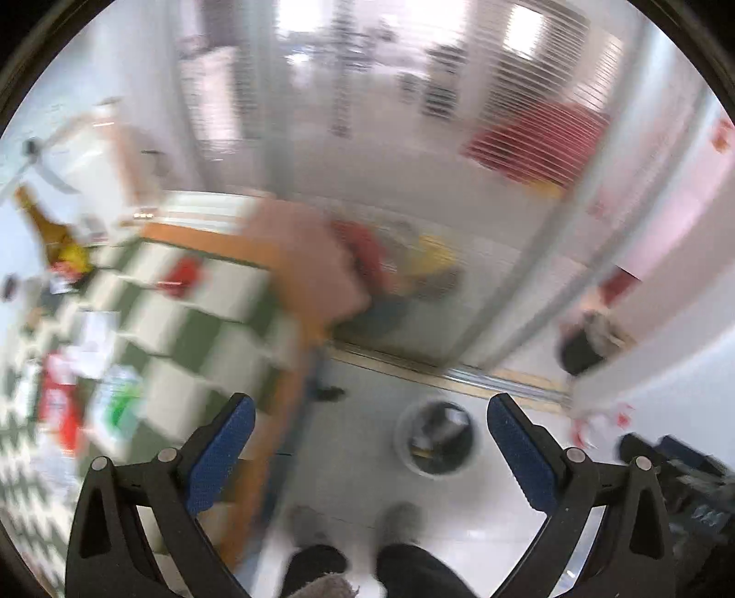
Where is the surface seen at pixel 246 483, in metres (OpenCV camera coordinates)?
(-0.181, 0.253, 0.331)

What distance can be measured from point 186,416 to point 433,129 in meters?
0.487

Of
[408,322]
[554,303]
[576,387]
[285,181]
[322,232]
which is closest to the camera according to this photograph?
[322,232]

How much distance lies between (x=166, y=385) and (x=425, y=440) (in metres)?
0.795

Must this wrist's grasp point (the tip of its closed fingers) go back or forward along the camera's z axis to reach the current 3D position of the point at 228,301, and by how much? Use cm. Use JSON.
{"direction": "forward", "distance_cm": 16.8}

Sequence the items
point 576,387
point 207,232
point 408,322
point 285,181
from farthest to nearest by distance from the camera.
point 576,387 → point 408,322 → point 285,181 → point 207,232

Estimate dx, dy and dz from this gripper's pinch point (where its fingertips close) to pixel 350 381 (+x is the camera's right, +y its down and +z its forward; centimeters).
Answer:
(-7.1, 22.5, 91.3)

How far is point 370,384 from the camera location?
104.0 centimetres

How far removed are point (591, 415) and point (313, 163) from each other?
1316 mm

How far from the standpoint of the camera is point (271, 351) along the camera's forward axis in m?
0.358

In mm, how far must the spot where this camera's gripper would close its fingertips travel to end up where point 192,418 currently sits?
216

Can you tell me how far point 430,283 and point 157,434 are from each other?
1.998 ft

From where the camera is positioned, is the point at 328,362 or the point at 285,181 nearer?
the point at 285,181

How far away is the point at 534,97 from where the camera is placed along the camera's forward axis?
24.2 cm

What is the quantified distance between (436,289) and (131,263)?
64.3 cm

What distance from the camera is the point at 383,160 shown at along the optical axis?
422 mm

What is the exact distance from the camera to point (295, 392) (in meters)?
0.457

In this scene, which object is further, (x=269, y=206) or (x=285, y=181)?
(x=285, y=181)

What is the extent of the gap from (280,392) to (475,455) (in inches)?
23.57

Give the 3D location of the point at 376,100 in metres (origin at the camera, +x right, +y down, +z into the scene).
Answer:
(0.010, -0.315, 0.330)

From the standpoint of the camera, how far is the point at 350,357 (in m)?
1.085

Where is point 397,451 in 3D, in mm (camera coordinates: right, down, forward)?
(101, 499, 920)

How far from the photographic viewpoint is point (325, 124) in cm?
38.7

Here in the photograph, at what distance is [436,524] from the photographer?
78.5cm

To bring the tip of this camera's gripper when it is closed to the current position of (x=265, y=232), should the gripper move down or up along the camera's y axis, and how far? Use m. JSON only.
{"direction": "up", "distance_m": 0.145}

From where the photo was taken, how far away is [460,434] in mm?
786

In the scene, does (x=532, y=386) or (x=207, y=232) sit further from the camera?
(x=532, y=386)
